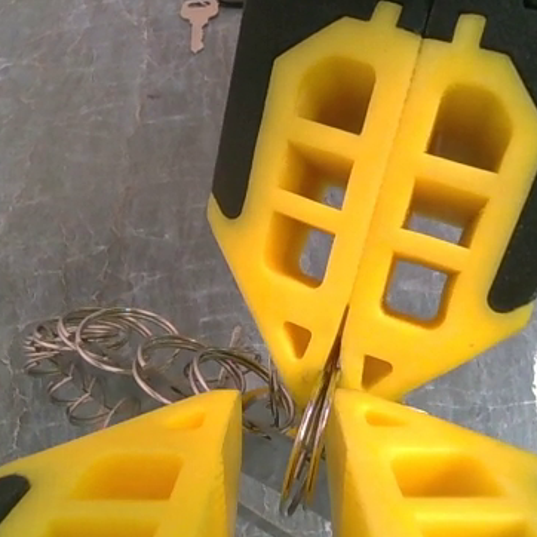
> How far must I translate sideways so my jaws align with the small gold key at (199, 17)?
Left by 2.2 inches
> Going 5 inches along the direction the fingers point: short of the small gold key at (199, 17) still?
Yep
> up or down in the picture so the gripper points at the small gold key at (199, 17)
Up
